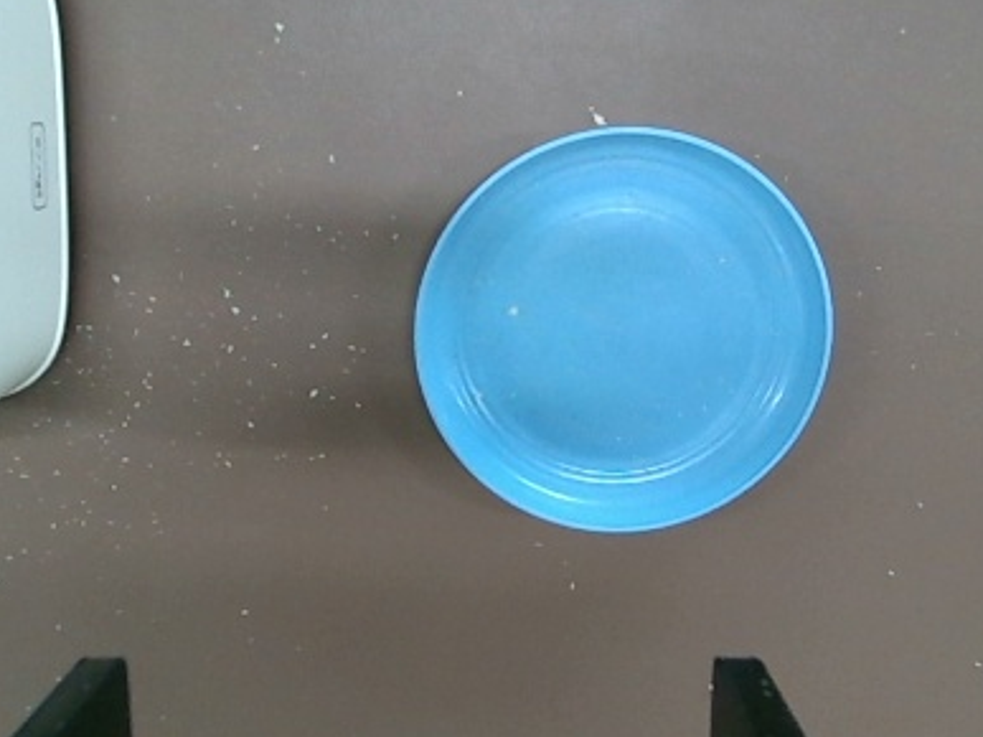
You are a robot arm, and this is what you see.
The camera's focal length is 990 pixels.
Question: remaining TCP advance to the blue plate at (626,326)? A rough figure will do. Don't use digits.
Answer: Three hundred twenty-four millimetres.

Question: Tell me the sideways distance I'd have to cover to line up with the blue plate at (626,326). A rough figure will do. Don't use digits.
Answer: Seventy-eight millimetres right.

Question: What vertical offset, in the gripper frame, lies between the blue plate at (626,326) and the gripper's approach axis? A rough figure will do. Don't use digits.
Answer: Twenty-four millimetres up.

